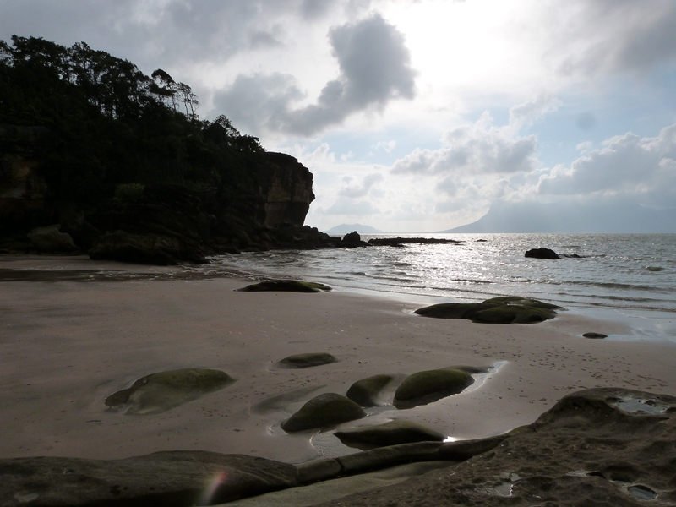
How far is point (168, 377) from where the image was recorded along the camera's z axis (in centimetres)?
399

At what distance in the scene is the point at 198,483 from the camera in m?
2.07

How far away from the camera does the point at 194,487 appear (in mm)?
2051

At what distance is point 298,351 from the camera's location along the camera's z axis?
5355mm

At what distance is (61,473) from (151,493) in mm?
479

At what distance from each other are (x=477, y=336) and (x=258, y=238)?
138 ft

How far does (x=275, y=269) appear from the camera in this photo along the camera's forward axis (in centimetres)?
2223

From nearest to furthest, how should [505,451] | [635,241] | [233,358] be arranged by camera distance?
[505,451] → [233,358] → [635,241]

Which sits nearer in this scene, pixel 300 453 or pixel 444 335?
pixel 300 453

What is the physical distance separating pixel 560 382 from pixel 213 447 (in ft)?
11.3

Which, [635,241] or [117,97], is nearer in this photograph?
[117,97]

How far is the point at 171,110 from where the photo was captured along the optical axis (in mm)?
53344

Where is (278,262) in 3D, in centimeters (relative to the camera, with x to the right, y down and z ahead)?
(-400, 60, 2836)

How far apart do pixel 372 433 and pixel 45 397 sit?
9.36 feet

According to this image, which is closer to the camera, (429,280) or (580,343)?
(580,343)

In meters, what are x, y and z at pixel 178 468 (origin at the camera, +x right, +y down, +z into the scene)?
(-0.83, 1.12, 2.21)

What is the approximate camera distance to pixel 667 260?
2891cm

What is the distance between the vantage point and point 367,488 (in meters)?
2.12

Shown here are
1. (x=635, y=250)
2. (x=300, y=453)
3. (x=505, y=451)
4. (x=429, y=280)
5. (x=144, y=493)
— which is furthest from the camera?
(x=635, y=250)

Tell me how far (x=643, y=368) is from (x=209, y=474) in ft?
16.5

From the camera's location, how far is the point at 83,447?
2797 millimetres

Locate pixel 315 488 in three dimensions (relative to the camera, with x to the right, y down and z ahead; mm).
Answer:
(-116, 1215, 2184)

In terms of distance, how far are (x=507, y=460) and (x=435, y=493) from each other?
20.5 inches
